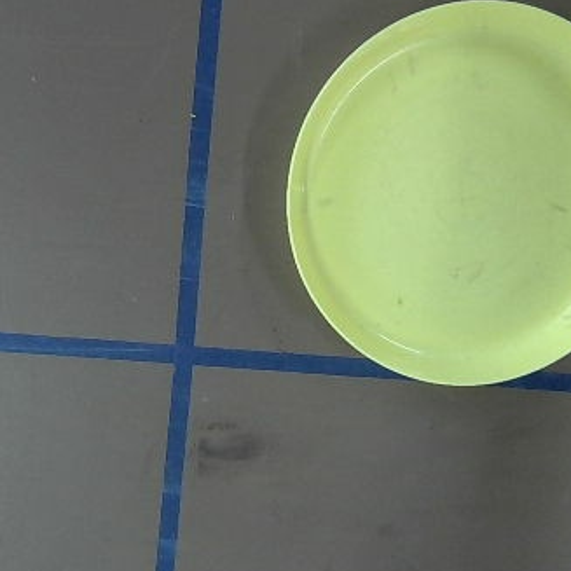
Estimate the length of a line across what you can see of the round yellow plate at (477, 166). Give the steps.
True size ≈ 18.6 cm
Opposite edges: (474, 0), (474, 383)
Apparent size = 383 − 0 = 383 px
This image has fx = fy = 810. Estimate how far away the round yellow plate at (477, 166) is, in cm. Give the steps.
Depth = focal length × true size / apparent size = 810 × 18.6 / 383 = 39.3 cm
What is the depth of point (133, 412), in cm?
42.2
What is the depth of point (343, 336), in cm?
40.1
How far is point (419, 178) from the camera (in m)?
0.404
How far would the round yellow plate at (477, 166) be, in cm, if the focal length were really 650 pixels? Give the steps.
Depth = focal length × true size / apparent size = 650 × 18.6 / 383 = 31.6 cm
